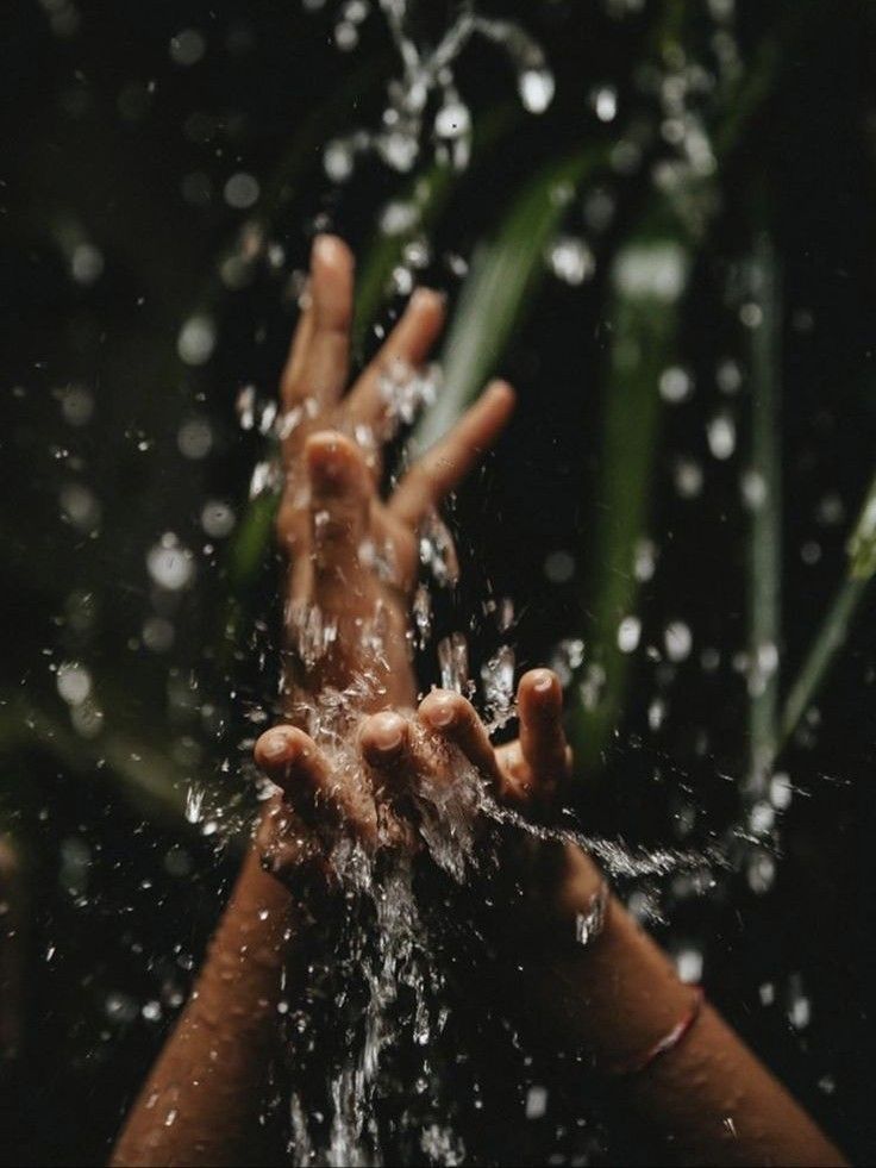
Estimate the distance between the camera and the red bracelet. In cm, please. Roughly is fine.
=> 49
